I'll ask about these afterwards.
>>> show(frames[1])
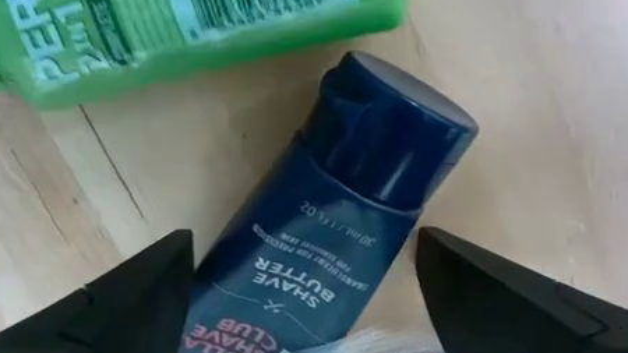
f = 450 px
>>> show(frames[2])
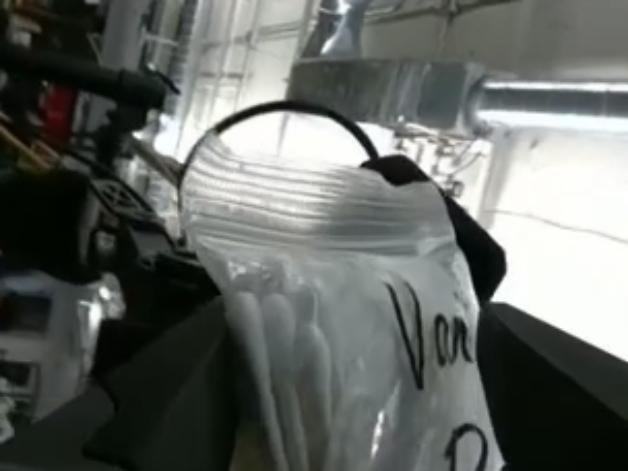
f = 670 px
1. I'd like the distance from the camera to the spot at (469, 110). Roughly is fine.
251 centimeters
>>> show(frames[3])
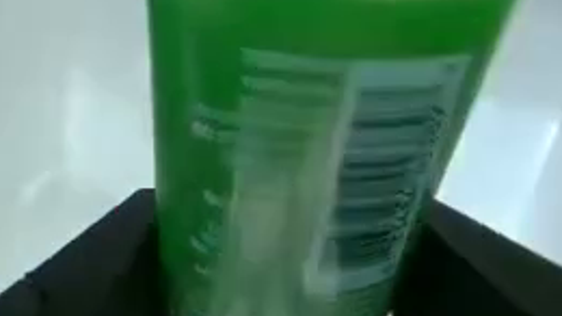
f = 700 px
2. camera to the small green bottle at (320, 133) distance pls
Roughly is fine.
7 centimeters
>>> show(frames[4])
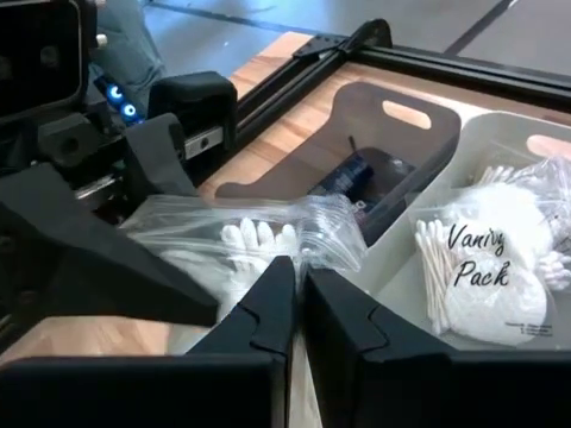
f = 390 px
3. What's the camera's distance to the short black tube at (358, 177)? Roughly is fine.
39 centimeters
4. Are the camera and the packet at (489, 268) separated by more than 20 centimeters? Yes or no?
yes
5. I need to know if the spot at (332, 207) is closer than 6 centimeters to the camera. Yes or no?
no
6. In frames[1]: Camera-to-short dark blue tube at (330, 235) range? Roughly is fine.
8 centimeters
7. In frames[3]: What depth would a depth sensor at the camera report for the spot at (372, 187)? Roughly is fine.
7 centimeters
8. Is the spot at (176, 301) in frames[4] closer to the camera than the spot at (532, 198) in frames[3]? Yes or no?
yes
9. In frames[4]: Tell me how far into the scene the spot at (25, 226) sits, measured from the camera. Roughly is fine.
12 centimeters
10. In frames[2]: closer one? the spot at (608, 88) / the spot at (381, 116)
the spot at (608, 88)
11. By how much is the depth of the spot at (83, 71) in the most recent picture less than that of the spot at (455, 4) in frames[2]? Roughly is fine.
289 centimeters
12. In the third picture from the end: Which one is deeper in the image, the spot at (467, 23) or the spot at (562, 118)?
the spot at (467, 23)
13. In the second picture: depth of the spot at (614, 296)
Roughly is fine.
215 centimeters
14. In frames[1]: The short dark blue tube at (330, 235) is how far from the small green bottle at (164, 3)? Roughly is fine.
5 centimeters
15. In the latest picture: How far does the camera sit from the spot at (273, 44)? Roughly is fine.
69 centimeters
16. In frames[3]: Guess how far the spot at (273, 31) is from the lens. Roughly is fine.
6 centimeters
